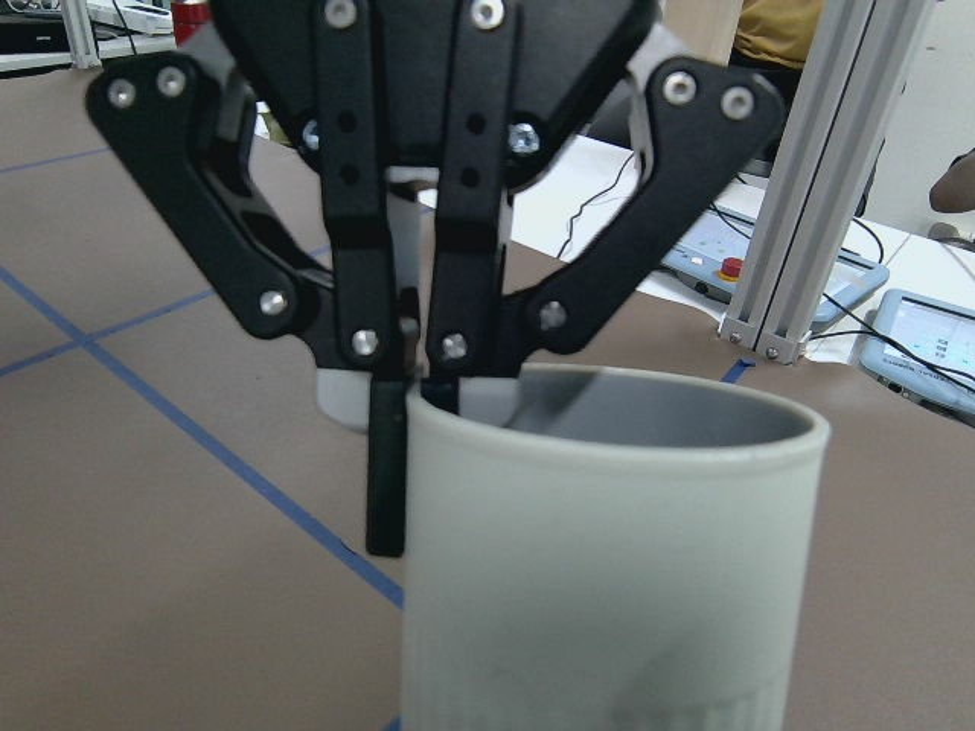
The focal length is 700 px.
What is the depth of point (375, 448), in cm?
14.9
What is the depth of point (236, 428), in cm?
48.1
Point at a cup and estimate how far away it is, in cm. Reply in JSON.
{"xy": [607, 544], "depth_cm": 11.5}
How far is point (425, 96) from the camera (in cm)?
13.4
